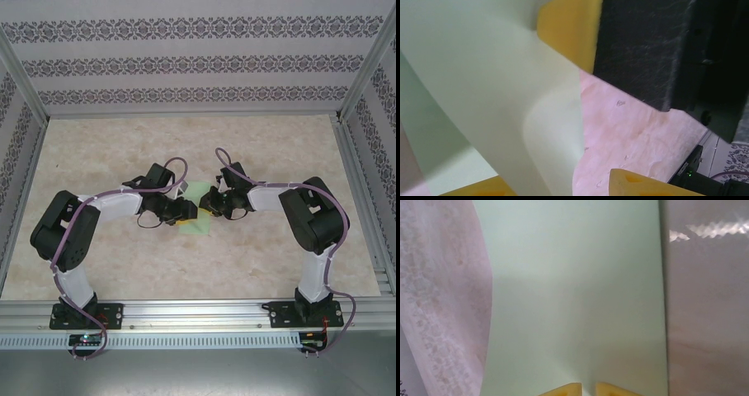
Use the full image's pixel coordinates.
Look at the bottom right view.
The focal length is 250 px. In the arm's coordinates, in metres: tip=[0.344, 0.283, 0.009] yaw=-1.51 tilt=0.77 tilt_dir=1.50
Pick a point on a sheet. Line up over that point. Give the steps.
Sheet: at (575, 273)
Going straight down, the gripper lands at: (591, 394)
Error right in the picture ≈ -0.006 m
Error up in the picture ≈ 0.045 m
Picture right, in the arm's axes = (cos(yaw), sin(yaw)) = (cos(-1.51), sin(-1.51)) = (0.061, -0.998)
Picture up, in the arm's axes = (-sin(yaw), cos(yaw)) = (0.998, 0.061)
Move = error right × picture right + error up × picture up = -0.006 × (0.061, -0.998) + 0.045 × (0.998, 0.061) = (0.045, 0.009) m
New position = tip + move = (0.344, 0.283) + (0.045, 0.009) = (0.389, 0.292) m
Length of the move = √(0.045² + 0.009²) = 0.046 m
Lined up to begin with (within 0.02 m)? 0.046 ≥ 0.02, so no
